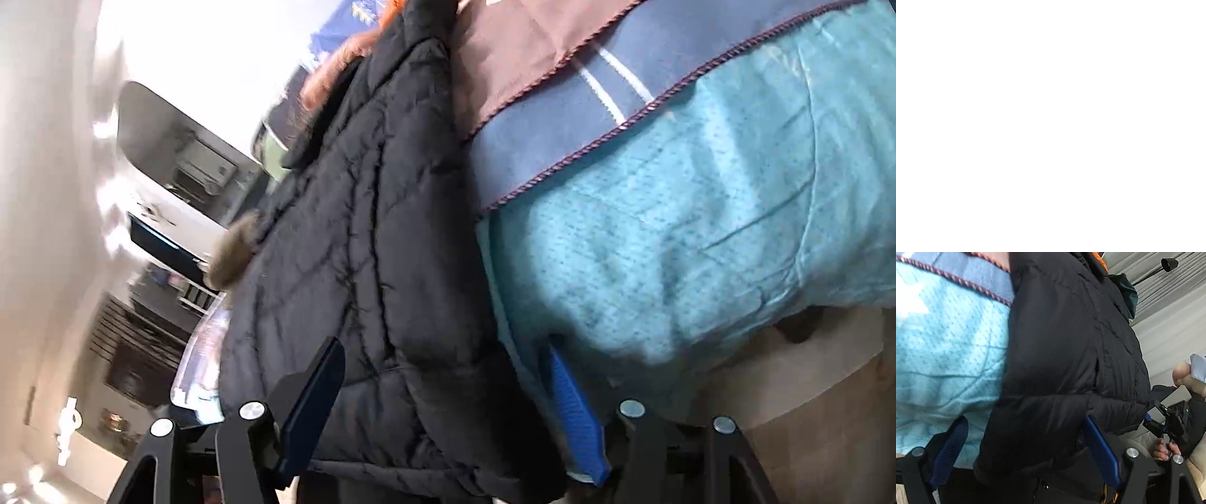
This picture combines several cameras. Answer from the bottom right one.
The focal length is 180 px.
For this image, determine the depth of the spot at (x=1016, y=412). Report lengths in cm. 9.2 centimeters
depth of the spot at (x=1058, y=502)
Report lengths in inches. 8.3 inches
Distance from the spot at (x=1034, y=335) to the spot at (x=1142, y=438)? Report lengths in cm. 74.8 centimeters
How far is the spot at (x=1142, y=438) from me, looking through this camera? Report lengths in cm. 65.0 centimeters
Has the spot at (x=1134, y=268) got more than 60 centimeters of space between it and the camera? yep
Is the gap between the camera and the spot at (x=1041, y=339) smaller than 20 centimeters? yep
